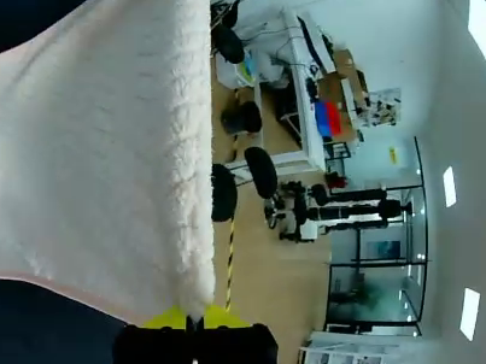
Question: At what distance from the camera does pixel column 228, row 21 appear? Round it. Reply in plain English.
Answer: In this image, the depth of pixel column 228, row 21 is roughly 122 cm.

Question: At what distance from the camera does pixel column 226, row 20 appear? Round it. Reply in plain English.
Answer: In this image, the depth of pixel column 226, row 20 is roughly 121 cm.

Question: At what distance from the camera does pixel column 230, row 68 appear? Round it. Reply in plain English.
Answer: In this image, the depth of pixel column 230, row 68 is roughly 187 cm.

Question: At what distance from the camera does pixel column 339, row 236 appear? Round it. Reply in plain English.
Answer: In this image, the depth of pixel column 339, row 236 is roughly 428 cm.

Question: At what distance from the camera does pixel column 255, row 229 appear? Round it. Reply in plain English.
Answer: In this image, the depth of pixel column 255, row 229 is roughly 217 cm.

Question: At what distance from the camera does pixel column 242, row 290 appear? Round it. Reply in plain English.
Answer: In this image, the depth of pixel column 242, row 290 is roughly 190 cm.

